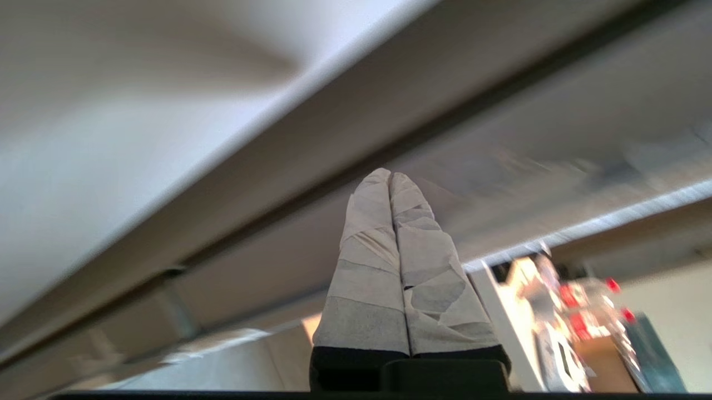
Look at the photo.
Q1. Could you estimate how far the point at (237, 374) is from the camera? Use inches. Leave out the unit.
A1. 44.3

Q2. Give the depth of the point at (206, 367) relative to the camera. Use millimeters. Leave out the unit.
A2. 1064

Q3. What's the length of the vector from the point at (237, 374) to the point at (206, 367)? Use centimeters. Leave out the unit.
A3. 10.5

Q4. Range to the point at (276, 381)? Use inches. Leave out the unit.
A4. 47.6

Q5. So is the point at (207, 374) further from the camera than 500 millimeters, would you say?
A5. yes

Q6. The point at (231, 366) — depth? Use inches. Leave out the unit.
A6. 44.2

